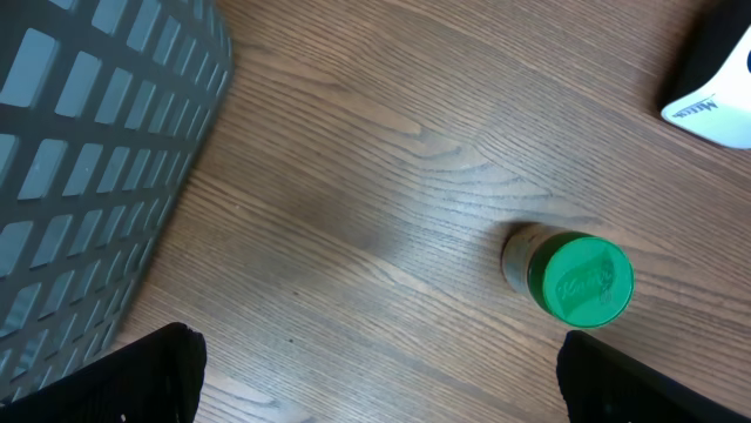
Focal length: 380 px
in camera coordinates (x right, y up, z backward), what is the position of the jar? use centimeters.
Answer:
[13.2, -3.9, -26.2]
